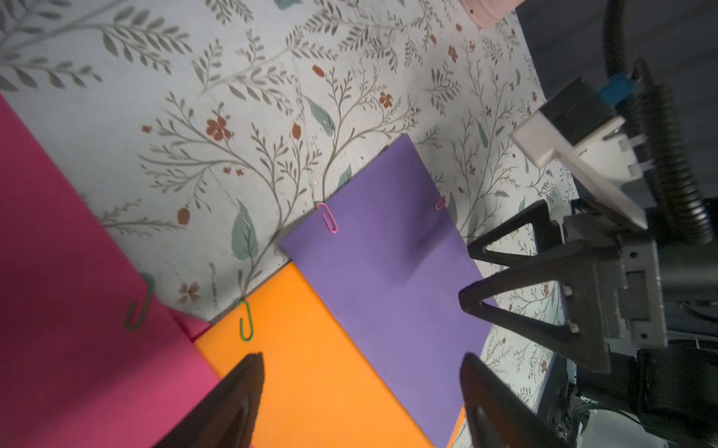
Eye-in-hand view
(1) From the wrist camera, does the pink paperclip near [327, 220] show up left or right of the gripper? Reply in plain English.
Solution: Easy: left.
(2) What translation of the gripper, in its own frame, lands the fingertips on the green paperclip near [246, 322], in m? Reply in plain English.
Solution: Shift 0.065 metres left, 0.025 metres down and 0.043 metres forward.
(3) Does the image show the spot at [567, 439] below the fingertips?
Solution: Yes.
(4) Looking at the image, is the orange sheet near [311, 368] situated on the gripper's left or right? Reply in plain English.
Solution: The answer is left.
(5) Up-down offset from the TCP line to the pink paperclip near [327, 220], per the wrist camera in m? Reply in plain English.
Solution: A correction of 0.008 metres up.
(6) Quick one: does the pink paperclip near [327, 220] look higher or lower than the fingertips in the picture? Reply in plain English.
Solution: The pink paperclip near [327, 220] is higher in the picture.
